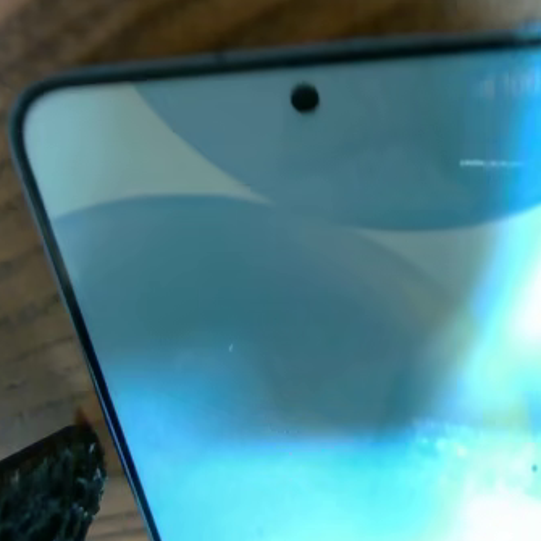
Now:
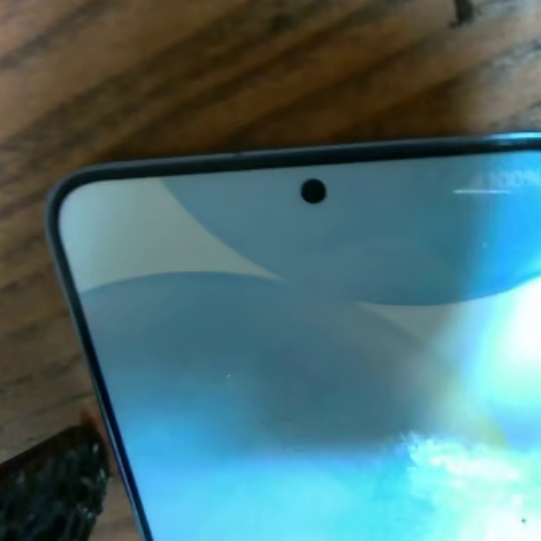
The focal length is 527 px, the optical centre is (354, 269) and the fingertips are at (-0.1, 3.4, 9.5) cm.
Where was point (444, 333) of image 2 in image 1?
[454, 263]
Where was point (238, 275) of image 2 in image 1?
[225, 198]
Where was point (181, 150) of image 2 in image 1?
[157, 54]
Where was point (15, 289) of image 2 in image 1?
out of view
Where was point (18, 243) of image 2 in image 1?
out of view
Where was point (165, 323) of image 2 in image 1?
[146, 254]
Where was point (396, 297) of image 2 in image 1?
[399, 222]
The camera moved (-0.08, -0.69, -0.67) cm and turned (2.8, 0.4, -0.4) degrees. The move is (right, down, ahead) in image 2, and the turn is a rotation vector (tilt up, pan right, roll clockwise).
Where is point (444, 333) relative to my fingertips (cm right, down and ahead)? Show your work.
Match in image 1: (454, 263)
Lens distortion: small
With the camera's turn undone = (454, 263) rotated by (-2.8, -0.4, 0.4) degrees = (450, 289)
Parallax in y = 289 - 333 = -44 px
Pixels from centre = 289 - 269 = 20 px
Depth = (focal length * move down - pixels from centre * move ahead) / parallax = (527 * (-0.69) - 20 * (-0.67)) / (-44) = (-363.63 - (-13.4)) / (-44) = -350.23 / (-44) = 8.0 cm
Right of the camera = (x - centre x) * depth / focal length = (444 - 354) * 8.0 / 527 = 1.4 cm
Down from the camera = (y - centre y) * depth / focal length = (333 - 269) * 8.0 / 527 = 1.0 cm
From the fingertips = (right, down, depth) - fingertips = (1.4, 1.0, 8.0) - (-0.1, 3.4, 9.5) = (1.5, -2.4, -1.5) cm
Between the fingers? no
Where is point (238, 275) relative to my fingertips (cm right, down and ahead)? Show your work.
Match in image 1: (225, 198)
Lens distortion: small
With the camera's turn undone = (225, 198) rotated by (-2.8, -0.4, 0.4) degrees = (222, 223)
Parallax in y = 223 - 275 = -52 px
Pixels from centre = 223 - 269 = -46 px
Depth = (focal length * move down - pixels from centre * move ahead) / parallax = (527 * (-0.69) - (-46) * (-0.67)) / (-52) = (-363.63 - 30.82) / (-52) = -394.45 / (-52) = 7.6 cm
Right of the camera = (x - centre x) * depth / focal length = (238 - 354) * 7.6 / 527 = -1.7 cm
Down from the camera = (y - centre y) * depth / focal length = (275 - 269) * 7.6 / 527 = 0.1 cm
From the fingertips = (right, down, depth) - fingertips = (-1.7, 0.1, 7.6) - (-0.1, 3.4, 9.5) = (-1.6, -3.3, -1.9) cm
Between the fingers? no
